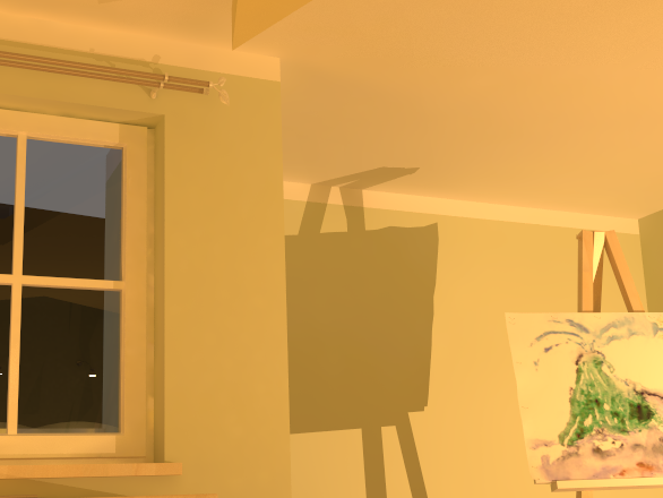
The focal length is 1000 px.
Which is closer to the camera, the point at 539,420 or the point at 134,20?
the point at 134,20

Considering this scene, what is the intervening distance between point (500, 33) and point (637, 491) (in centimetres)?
327

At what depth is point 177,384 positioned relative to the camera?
3473 mm

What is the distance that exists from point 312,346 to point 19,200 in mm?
2093

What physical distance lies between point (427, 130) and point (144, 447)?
6.92 ft

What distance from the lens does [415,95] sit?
437cm

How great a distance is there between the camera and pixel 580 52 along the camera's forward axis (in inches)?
158

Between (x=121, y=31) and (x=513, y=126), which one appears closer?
(x=121, y=31)

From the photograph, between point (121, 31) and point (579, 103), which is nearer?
point (121, 31)

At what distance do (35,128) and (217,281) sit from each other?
2.79 feet

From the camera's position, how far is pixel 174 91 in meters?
3.74

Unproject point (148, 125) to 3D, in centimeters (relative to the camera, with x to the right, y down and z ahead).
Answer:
(-69, -46, 380)

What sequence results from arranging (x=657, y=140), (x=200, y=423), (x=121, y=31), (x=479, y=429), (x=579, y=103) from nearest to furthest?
(x=200, y=423)
(x=121, y=31)
(x=579, y=103)
(x=657, y=140)
(x=479, y=429)

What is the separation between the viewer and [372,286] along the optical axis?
5.49 m

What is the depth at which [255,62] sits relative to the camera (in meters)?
3.92

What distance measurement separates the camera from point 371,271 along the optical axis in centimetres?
551

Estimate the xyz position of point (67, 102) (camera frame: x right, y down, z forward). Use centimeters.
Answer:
(-93, -52, 357)

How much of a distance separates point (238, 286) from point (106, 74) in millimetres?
901

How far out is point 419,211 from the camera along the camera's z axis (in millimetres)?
5740

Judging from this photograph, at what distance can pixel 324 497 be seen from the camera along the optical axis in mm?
5074

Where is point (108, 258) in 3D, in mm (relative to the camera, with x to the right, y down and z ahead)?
(-809, 35, 3641)

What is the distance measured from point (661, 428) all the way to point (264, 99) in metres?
2.07

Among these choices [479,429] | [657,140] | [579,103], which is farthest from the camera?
[479,429]
